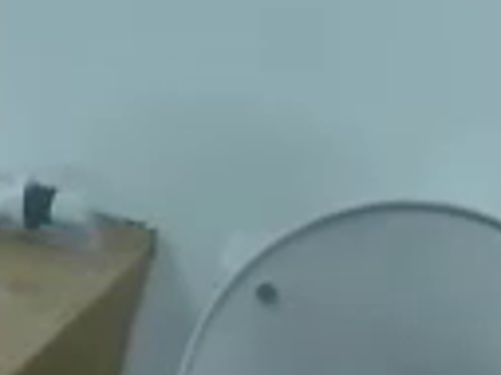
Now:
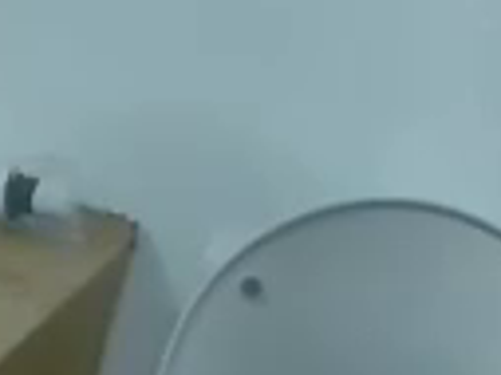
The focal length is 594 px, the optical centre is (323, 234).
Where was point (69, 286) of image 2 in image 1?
[87, 294]
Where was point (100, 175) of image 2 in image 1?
[117, 184]
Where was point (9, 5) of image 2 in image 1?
[24, 18]
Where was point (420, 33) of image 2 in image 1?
[433, 34]
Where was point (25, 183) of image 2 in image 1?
[43, 193]
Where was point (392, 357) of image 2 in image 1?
[411, 360]
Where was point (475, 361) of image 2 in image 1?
[494, 363]
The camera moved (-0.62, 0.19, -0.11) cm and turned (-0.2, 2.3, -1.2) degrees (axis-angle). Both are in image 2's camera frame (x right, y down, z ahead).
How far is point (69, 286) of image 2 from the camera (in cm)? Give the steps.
Match in image 1: (87, 294)
Lens distortion: too large to triangulate
Depth ≈ 47.8 cm
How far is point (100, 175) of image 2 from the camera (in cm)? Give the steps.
Match in image 1: (117, 184)
Lens distortion: too large to triangulate
Depth ≈ 62.7 cm
